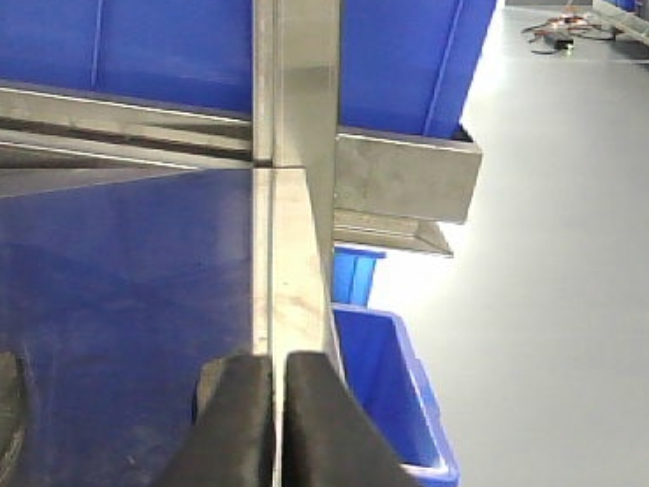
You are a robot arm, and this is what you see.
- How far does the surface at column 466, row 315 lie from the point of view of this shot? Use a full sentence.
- The z-distance from the camera to the surface at column 466, row 315 is 1969 mm.
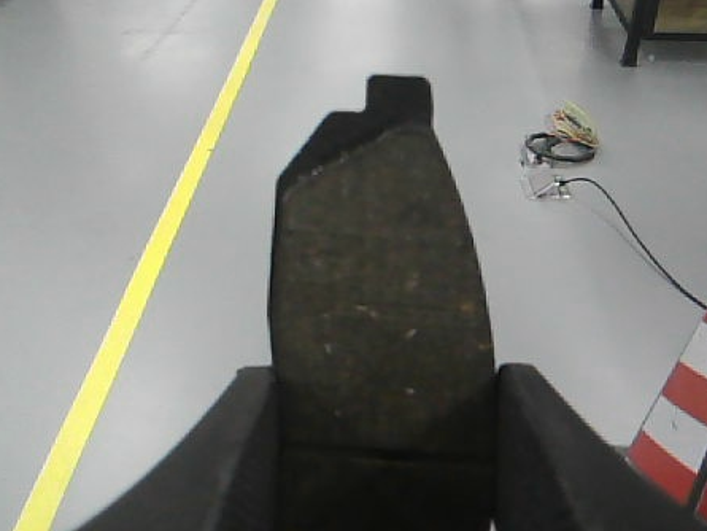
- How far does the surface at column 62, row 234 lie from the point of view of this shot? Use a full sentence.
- The z-distance from the camera to the surface at column 62, row 234 is 1875 mm.
